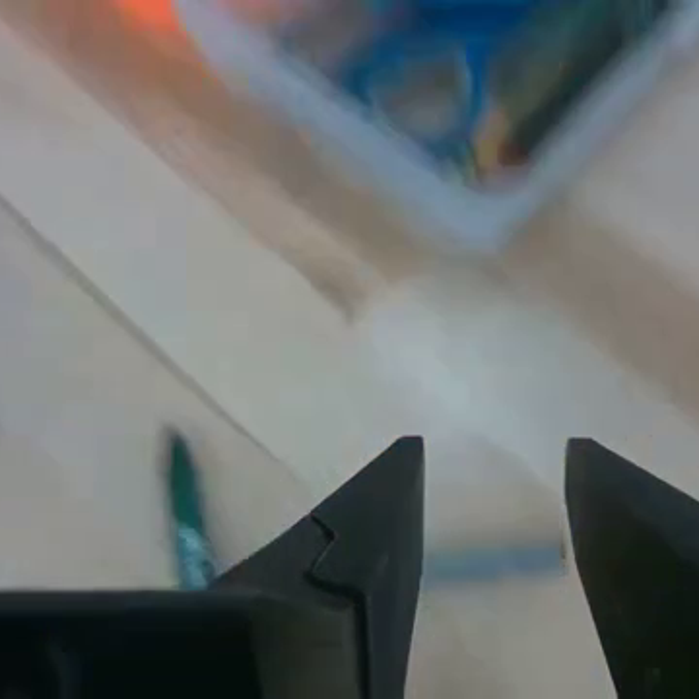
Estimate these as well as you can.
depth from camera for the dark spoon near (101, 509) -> dark spoon not visible
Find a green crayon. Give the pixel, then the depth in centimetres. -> (183, 515), 16.6 centimeters
